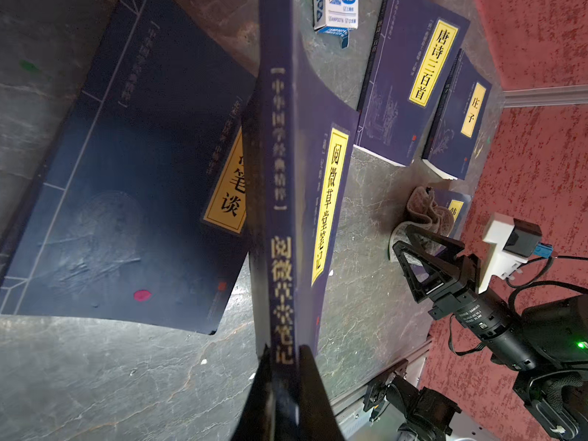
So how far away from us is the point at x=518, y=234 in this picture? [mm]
around 291 millimetres

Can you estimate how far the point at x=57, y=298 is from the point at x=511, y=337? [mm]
around 458 millimetres

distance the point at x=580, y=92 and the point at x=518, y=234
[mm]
around 680 millimetres

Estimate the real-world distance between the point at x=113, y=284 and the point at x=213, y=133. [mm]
around 114 millimetres

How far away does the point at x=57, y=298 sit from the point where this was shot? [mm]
around 137 millimetres

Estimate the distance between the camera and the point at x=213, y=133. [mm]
around 174 millimetres

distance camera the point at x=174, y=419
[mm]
around 239 millimetres

